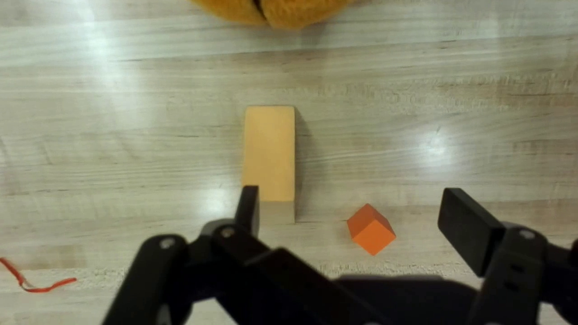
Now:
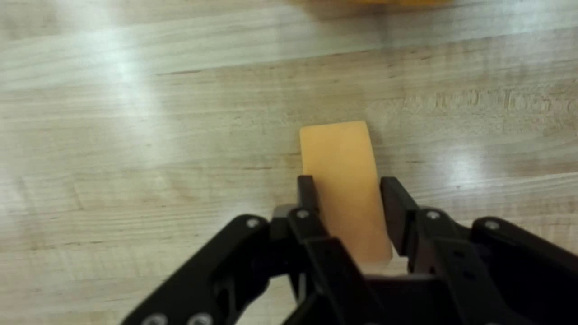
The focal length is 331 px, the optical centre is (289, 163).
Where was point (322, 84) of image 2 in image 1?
[234, 74]
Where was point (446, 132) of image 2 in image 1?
[326, 114]
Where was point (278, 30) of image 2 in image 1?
[200, 33]
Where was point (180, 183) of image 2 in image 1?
[129, 145]
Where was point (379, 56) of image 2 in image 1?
[275, 56]
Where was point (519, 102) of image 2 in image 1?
[376, 95]
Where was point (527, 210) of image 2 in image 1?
[386, 173]
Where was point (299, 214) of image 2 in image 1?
on the gripper
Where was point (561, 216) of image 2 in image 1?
[411, 179]
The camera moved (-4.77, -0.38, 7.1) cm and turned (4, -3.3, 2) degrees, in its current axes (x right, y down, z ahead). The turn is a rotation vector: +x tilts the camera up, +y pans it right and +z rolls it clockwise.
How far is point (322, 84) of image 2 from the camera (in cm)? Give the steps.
Match in image 1: (234, 74)
Lens distortion: small
With the camera's turn undone = (234, 74) rotated by (-4, 3.3, -2) degrees = (252, 101)
Disparity in x = 252 - 322 = -70 px
Pixels from centre = 252 - 289 = -37 px
Depth = (focal length * move right - pixels from centre * move ahead) / disparity = (331 * (-4.77) - (-37) * 7.1) / (-70) = (-1578.87 - (-262.7)) / (-70) = -1316.17 / (-70) = 18.8 cm
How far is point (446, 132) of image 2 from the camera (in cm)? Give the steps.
Match in image 1: (326, 114)
Lens distortion: small
With the camera's turn undone = (326, 114) rotated by (-4, 3.3, -2) degrees = (344, 136)
Disparity in x = 344 - 446 = -102 px
Pixels from centre = 344 - 289 = 55 px
Depth = (focal length * move right - pixels from centre * move ahead) / disparity = (331 * (-4.77) - 55 * 7.1) / (-102) = (-1578.87 - 390.5) / (-102) = -1969.37 / (-102) = 19.3 cm
